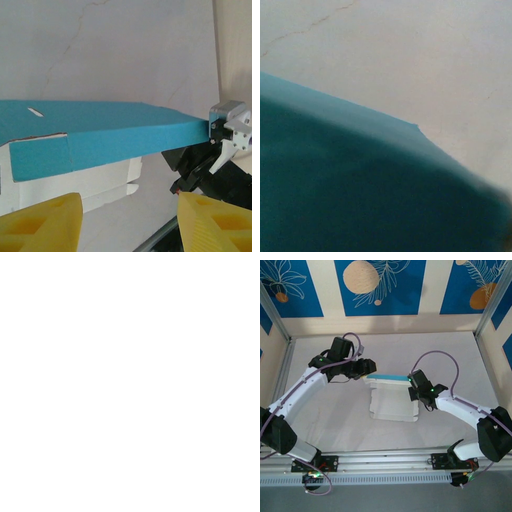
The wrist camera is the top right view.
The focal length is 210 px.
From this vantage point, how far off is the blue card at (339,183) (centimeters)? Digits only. 15.3
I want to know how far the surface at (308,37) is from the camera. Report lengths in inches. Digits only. 7.9
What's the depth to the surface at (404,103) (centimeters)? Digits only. 19.4
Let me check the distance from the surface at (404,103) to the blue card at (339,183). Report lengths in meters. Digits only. 0.091
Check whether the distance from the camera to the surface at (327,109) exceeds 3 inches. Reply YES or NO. YES
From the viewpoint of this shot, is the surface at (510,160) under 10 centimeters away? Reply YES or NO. NO
